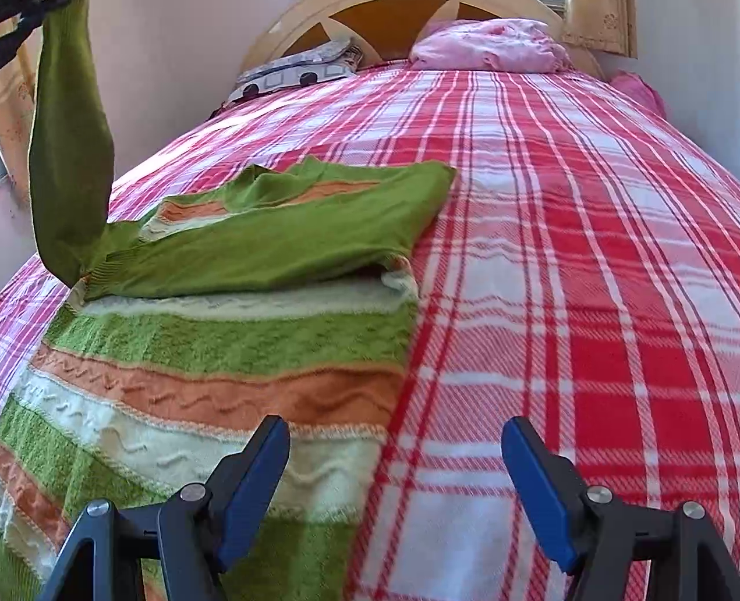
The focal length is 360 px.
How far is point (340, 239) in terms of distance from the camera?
0.25 m

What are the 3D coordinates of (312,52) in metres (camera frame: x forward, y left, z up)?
(1.252, 0.263, 1.069)

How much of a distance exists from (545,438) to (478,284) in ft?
0.35

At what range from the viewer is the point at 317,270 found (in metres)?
0.23

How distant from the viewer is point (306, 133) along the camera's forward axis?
23.37 inches

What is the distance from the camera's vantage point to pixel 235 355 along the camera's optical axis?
0.628ft

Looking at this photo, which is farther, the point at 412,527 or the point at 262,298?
the point at 262,298

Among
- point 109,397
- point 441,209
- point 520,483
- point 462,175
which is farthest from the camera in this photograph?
point 462,175

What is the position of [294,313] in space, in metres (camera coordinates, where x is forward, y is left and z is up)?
(0.210, 0.045, -0.007)

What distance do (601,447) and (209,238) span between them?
340 mm

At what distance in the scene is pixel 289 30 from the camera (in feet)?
4.59

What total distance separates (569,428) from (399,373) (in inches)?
3.22

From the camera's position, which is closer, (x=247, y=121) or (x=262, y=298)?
(x=262, y=298)

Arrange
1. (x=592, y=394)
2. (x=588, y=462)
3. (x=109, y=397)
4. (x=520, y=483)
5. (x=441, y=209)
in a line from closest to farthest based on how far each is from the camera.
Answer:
(x=520, y=483)
(x=588, y=462)
(x=592, y=394)
(x=109, y=397)
(x=441, y=209)

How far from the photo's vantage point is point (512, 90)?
2.252 ft

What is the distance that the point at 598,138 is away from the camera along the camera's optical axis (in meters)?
0.39

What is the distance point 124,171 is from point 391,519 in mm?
2099

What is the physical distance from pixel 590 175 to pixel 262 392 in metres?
0.37

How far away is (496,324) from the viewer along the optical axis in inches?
7.21

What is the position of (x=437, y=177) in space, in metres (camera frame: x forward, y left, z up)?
(0.294, -0.057, 0.107)

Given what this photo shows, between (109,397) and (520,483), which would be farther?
(109,397)

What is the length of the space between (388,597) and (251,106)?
4.678ft

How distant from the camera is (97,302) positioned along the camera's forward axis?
0.978 feet
